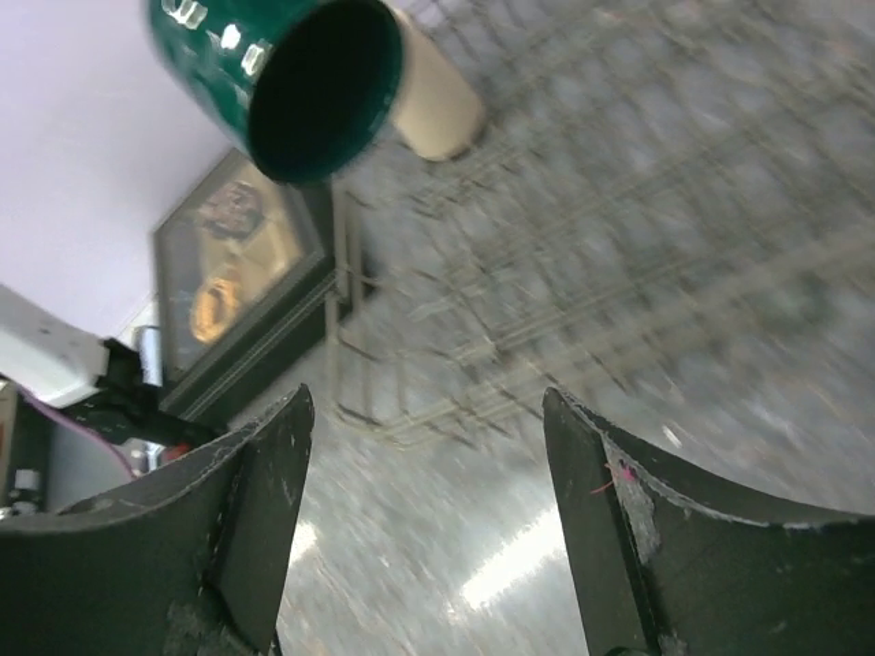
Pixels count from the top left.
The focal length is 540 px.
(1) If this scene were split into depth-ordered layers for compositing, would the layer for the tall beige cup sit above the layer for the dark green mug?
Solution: no
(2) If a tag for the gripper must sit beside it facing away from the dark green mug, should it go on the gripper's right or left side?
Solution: right
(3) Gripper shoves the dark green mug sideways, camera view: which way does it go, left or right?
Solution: left
